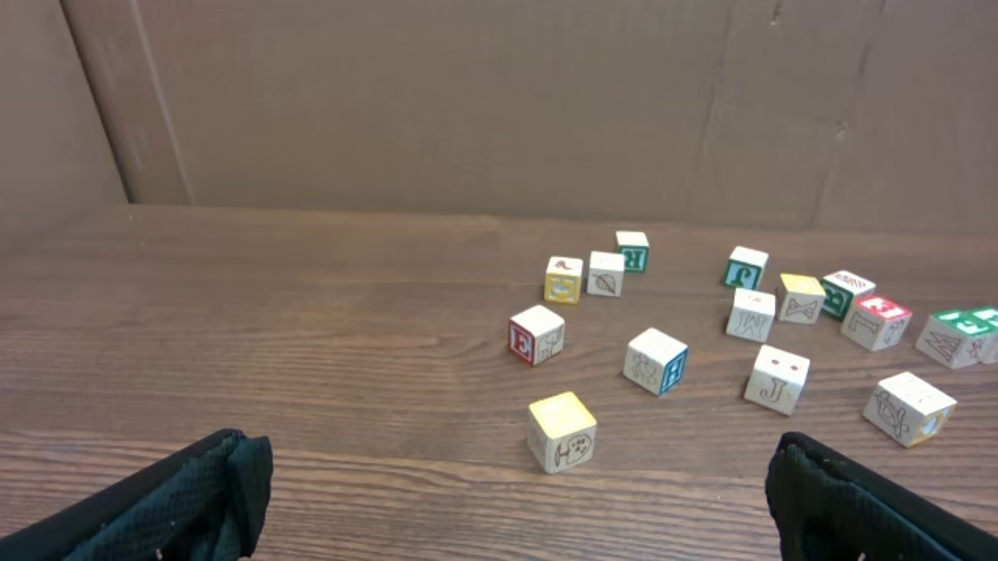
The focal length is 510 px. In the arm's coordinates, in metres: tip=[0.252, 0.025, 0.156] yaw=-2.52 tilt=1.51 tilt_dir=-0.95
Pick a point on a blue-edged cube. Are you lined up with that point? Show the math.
Blue-edged cube: at (657, 352)
Spot straight below the gripper: below the picture
Offset right in the picture ≈ 0.109 m
Offset up in the picture ≈ 0.207 m
Picture right, in the arm's axes = (cos(yaw), sin(yaw)) = (cos(-2.52), sin(-2.52)) = (-0.813, -0.582)
Picture up, in the arm's axes = (-sin(yaw), cos(yaw)) = (0.582, -0.813)
Move = offset right · picture right + offset up · picture up = 0.109 · (-0.813, -0.582) + 0.207 · (0.582, -0.813) = (0.032, -0.232) m
Goal = tip + move = (0.252, 0.025) + (0.032, -0.232) = (0.284, -0.207) m
Distance to move = √(0.032² + (-0.232)²) = 0.234 m
Lined up (within 0.02 m)? 0.234 ≥ 0.02, so no
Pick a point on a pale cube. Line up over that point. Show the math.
Pale cube: at (909, 410)
Spot straight below the gripper: below the picture
Offset right in the picture ≈ 0.251 m
Offset up in the picture ≈ 0.160 m
Picture right, in the arm's axes = (cos(yaw), sin(yaw)) = (cos(-2.52), sin(-2.52)) = (-0.813, -0.582)
Picture up, in the arm's axes = (-sin(yaw), cos(yaw)) = (0.582, -0.813)
Move = offset right · picture right + offset up · picture up = 0.251 · (-0.813, -0.582) + 0.160 · (0.582, -0.813) = (-0.111, -0.276) m
Goal = tip + move = (0.252, 0.025) + (-0.111, -0.276) = (0.141, -0.251) m
Distance to move = √((-0.111)² + (-0.276)²) = 0.297 m
Lined up to begin with (within 0.02 m)? 0.297 ≥ 0.02, so no
